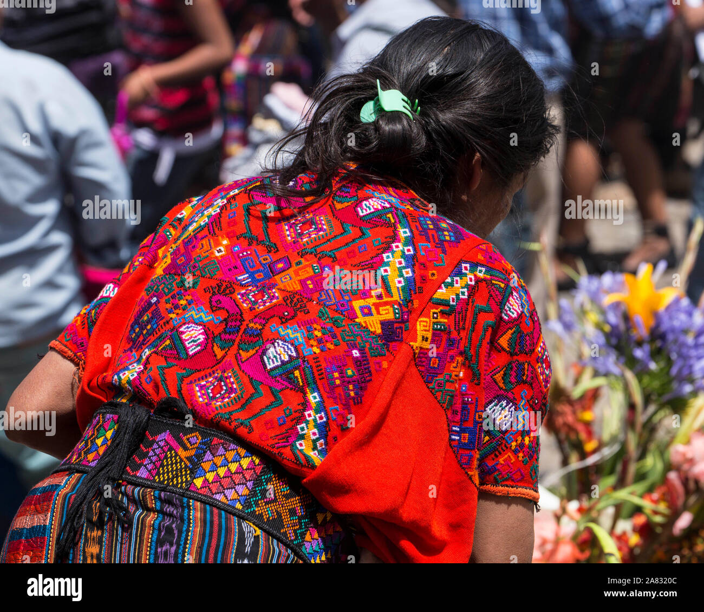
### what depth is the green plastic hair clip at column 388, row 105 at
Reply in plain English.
From the lens, the green plastic hair clip at column 388, row 105 is about 52.9 inches away.

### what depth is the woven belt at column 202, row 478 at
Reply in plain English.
From the lens, the woven belt at column 202, row 478 is about 48.4 inches away.

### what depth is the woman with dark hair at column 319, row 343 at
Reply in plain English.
From the lens, the woman with dark hair at column 319, row 343 is about 48.8 inches away.

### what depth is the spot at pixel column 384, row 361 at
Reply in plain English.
From the lens, the spot at pixel column 384, row 361 is about 48.7 inches away.

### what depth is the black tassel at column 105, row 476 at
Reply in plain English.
From the lens, the black tassel at column 105, row 476 is about 49.0 inches away.

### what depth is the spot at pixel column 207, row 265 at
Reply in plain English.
From the lens, the spot at pixel column 207, row 265 is about 51.0 inches away.

